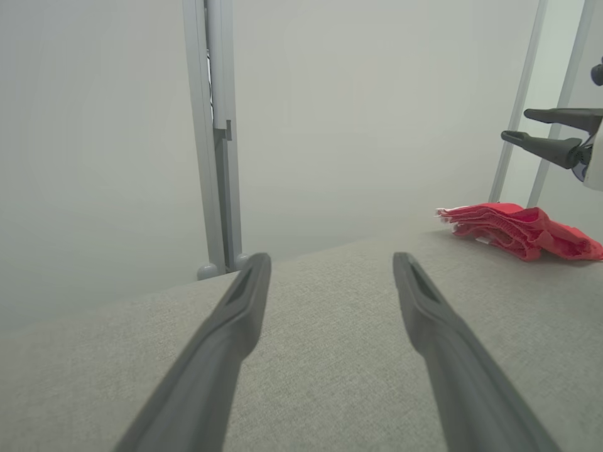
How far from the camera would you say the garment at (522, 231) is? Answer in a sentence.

It's 0.331 m away.

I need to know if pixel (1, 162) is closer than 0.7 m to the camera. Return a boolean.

true

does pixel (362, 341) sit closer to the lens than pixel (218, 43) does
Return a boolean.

true

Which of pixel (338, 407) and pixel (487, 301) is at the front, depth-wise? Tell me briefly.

Pixel (338, 407), it seems.

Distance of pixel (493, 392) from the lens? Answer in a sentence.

The depth is 0.054 m.

